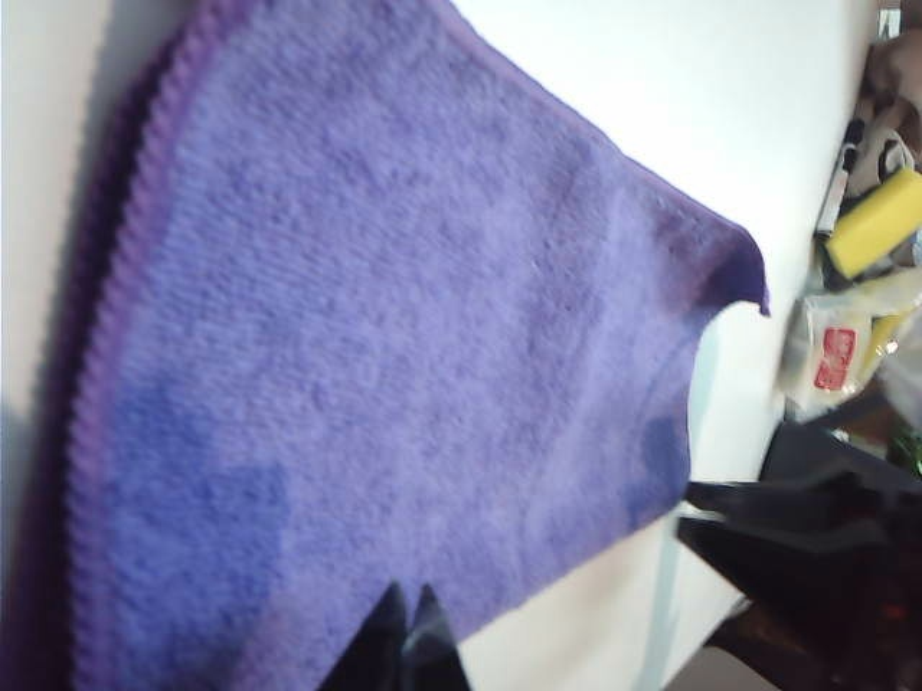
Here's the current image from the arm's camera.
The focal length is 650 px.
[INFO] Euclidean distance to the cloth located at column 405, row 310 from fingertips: 0.063 meters
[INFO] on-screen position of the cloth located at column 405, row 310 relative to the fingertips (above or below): above
